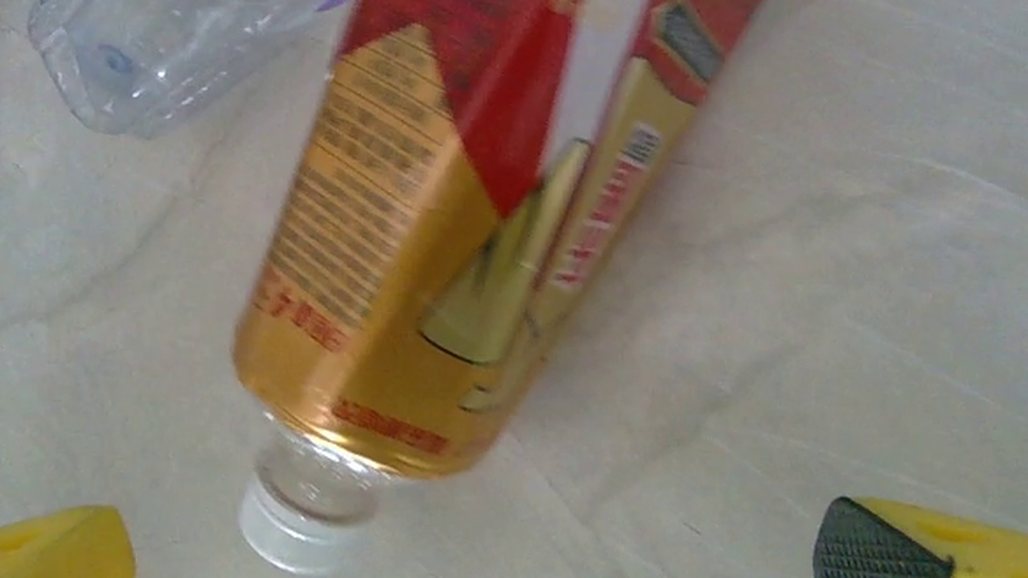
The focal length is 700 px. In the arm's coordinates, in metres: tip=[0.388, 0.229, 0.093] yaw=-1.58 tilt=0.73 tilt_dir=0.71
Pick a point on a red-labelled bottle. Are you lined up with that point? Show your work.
Red-labelled bottle: pixel (506, 207)
Going straight down, the gripper lands at: (647, 446)
Offset right in the image ≈ -0.005 m
Offset up in the image ≈ 0.049 m
Image right, in the arm's axes = (cos(yaw), sin(yaw)) = (cos(-1.58), sin(-1.58)) = (-0.009, -1.000)
Image up, in the arm's axes = (-sin(yaw), cos(yaw)) = (1.000, -0.009)
Move = offset right · image right + offset up · image up = -0.005 · (-0.009, -1.000) + 0.049 · (1.000, -0.009) = (0.049, 0.005) m
New position = tip + move = (0.388, 0.229) + (0.049, 0.005) = (0.437, 0.234) m
Distance to move = √(0.049² + 0.005²) = 0.049 m
Lined up (within 0.02 m)? 0.049 ≥ 0.02, so no
